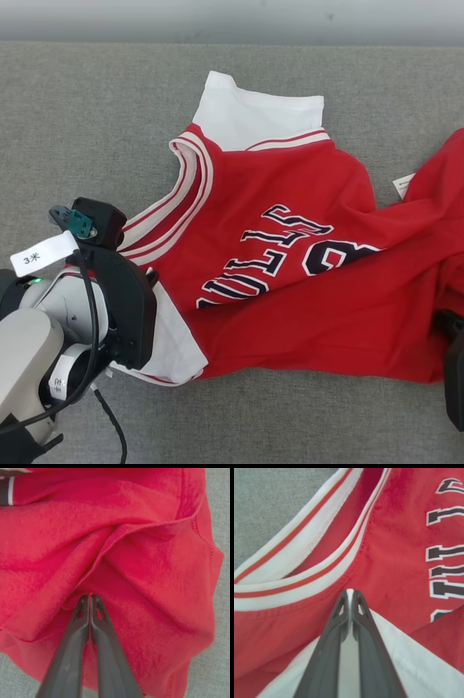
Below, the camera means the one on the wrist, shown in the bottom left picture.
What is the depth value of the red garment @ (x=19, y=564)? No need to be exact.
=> 4in.
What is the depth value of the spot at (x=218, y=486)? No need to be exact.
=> 6in.
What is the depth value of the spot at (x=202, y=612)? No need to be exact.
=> 4in.
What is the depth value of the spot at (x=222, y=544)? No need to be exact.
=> 5in.
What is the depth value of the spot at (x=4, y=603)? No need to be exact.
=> 4in.
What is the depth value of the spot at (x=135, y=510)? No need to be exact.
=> 4in.
